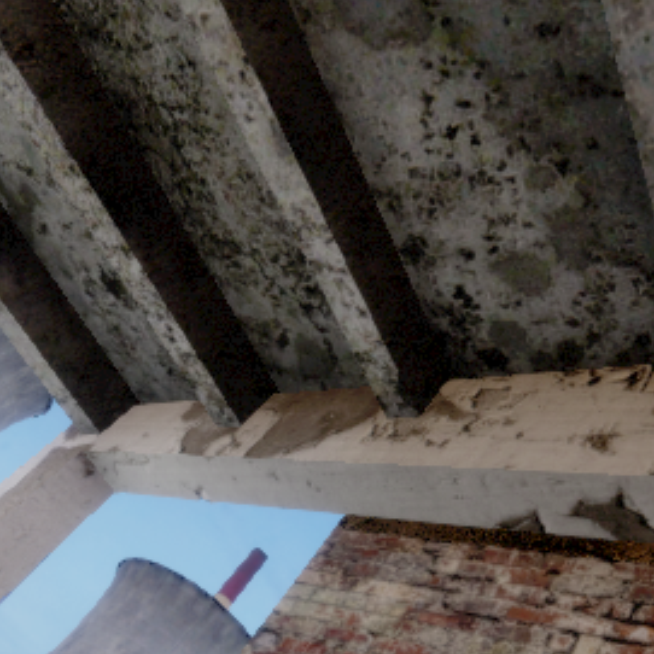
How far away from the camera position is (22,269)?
164 inches

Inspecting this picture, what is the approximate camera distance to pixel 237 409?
3.69 meters

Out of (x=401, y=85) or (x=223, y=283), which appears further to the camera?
(x=223, y=283)

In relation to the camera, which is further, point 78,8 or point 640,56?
point 78,8

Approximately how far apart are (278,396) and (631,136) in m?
2.10

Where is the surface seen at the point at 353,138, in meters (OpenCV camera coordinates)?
(0.12, -0.66, 2.86)

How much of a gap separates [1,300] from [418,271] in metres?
2.16

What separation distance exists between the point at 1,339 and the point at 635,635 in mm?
90435

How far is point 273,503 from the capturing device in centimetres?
352

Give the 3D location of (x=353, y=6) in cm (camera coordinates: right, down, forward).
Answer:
(11, -101, 258)

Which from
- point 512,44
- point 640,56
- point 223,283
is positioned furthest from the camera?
point 223,283

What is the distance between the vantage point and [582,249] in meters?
2.61

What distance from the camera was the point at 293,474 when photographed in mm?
3285

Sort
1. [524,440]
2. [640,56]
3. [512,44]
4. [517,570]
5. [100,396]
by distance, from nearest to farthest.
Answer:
[640,56]
[512,44]
[524,440]
[517,570]
[100,396]

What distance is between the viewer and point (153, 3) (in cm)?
299

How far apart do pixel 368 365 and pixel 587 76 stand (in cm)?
133

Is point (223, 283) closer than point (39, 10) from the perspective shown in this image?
No

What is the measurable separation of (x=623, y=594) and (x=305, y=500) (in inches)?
54.6

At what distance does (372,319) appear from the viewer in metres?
2.90

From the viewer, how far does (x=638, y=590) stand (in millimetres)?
2734

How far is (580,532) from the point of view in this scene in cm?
248

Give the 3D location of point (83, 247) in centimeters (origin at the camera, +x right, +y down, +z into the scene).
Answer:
(-112, -36, 400)

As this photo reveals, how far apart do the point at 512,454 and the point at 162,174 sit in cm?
189
